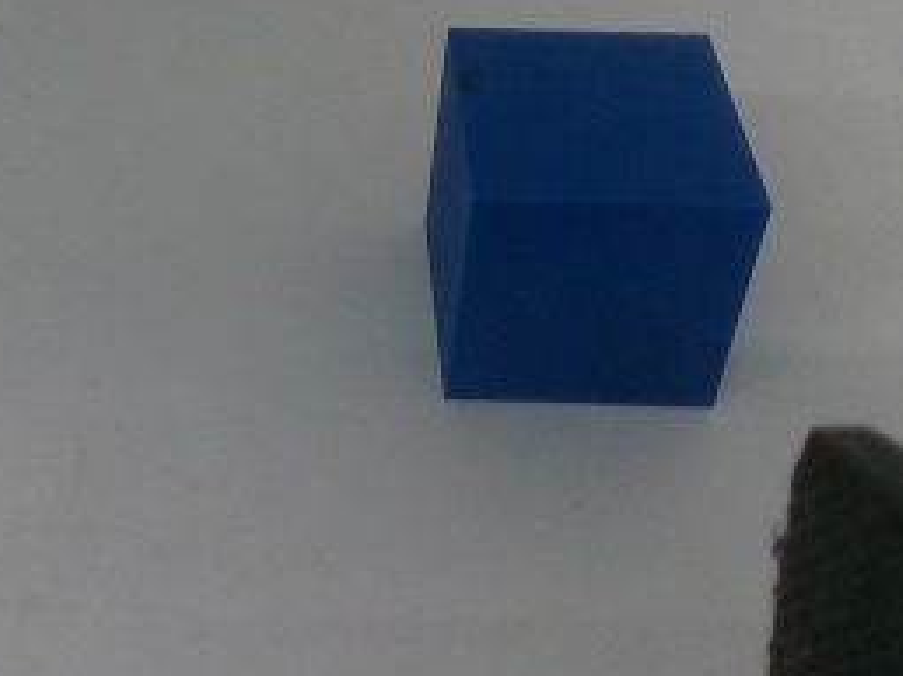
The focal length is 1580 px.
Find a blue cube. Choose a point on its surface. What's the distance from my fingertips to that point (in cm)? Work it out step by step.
Where the fingertips would meet: at (317, 527), depth ≈ 11.9 cm
Blue cube: at (596, 183), depth ≈ 27.4 cm
Ahead = object depth - fingertip depth = 27.4 - 11.9 = 15.5 cm
Right of the fingertips ≈ 5.7 cm
Down from the fingertips ≈ -1.8 cm
Total distance = √(ahead² + right² + down²) = √(15.5² + 5.7² + (-1.8)²) = 16.6 cm
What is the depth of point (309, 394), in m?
0.31
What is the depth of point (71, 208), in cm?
34.6
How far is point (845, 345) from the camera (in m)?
0.32
